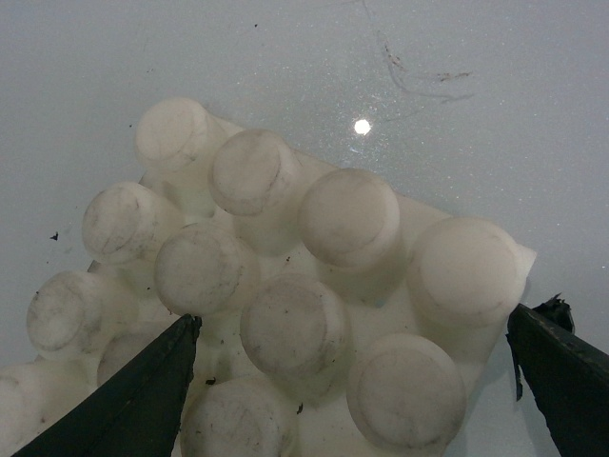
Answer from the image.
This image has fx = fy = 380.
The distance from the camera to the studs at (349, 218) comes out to 0.098m.
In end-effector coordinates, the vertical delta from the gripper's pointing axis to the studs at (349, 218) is 0.024m up.
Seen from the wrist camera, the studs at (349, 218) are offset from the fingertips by 0.004m right.
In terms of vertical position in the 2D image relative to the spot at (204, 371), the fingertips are further up.
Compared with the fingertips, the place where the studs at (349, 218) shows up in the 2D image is higher.
